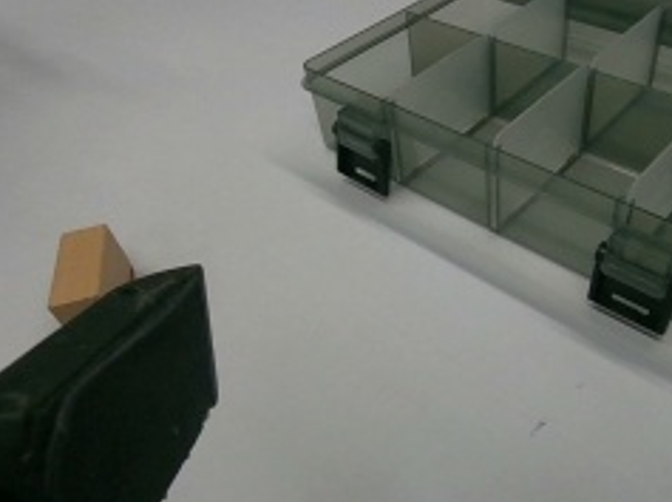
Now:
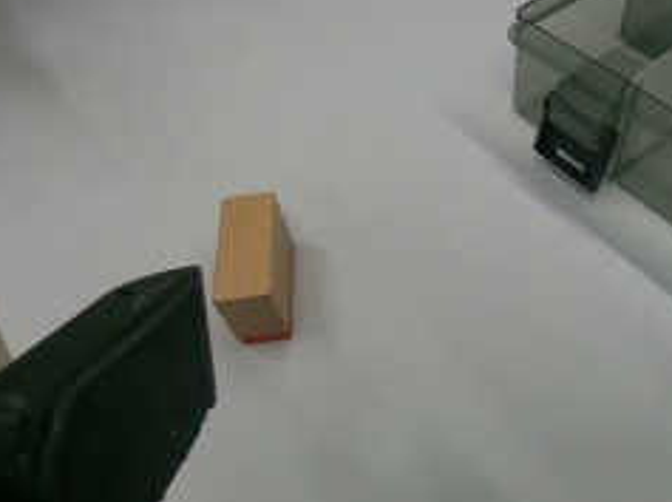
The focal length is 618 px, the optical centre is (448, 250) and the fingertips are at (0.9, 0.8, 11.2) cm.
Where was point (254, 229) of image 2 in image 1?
[87, 254]
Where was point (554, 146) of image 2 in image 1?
[353, 166]
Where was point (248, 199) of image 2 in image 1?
[83, 233]
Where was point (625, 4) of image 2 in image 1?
[409, 55]
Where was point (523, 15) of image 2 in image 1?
[310, 68]
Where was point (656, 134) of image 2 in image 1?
[435, 147]
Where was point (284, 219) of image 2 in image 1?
[121, 248]
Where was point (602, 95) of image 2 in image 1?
[370, 114]
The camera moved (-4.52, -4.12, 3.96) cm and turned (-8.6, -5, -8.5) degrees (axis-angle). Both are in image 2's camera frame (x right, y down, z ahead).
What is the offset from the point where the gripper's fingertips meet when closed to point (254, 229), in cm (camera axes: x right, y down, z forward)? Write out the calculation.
Same point in image 1: (87, 254)
Lens distortion: small
Corrected for the turn = (87, 254) rotated by (8.6, 5, 8.5) degrees = (161, 115)
Shift in y = 115 - 229 = -114 px
Pixels from centre = 115 - 250 = -135 px
Depth = (focal length * move down - pixels from centre * move ahead) / shift = (618 * (-4.12) - (-135) * 3.96) / (-114) = (-2546.16 - (-534.6)) / (-114) = -2011.56 / (-114) = 17.6 cm
Right of the camera = (x - centre x) * depth / focal length = (254 - 448) * 17.6 / 618 = -5.5 cm
Down from the camera = (y - centre y) * depth / focal length = (229 - 250) * 17.6 / 618 = -0.6 cm
Offset = (right, down, depth) - fingertips = (-5.5, -0.6, 17.6) - (0.9, 0.8, 11.2) = (-6.4, -1.4, 6.4) cm
Is that point where the fingertips would close? no
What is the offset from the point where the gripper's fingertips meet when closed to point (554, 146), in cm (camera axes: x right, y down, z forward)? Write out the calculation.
Same point in image 1: (353, 166)
Lens distortion: small
Corrected for the turn = (353, 166) rotated by (8.6, 5, 8.5) degrees = (426, 61)
Shift in x = 426 - 554 = -128 px
Pixels from centre = 426 - 448 = -22 px
Depth = (focal length * move right - pixels from centre * move ahead) / shift = (618 * (-4.52) - (-22) * 3.96) / (-128) = (-2793.36 - (-87.12)) / (-128) = -2706.24 / (-128) = 21.1 cm
Right of the camera = (x - centre x) * depth / focal length = (554 - 448) * 21.1 / 618 = 3.6 cm
Down from the camera = (y - centre y) * depth / focal length = (146 - 250) * 21.1 / 618 = -3.6 cm
Offset = (right, down, depth) - fingertips = (3.6, -3.6, 21.1) - (0.9, 0.8, 11.2) = (2.7, -4.4, 9.9) cm
Is that point where the fingertips would close? no
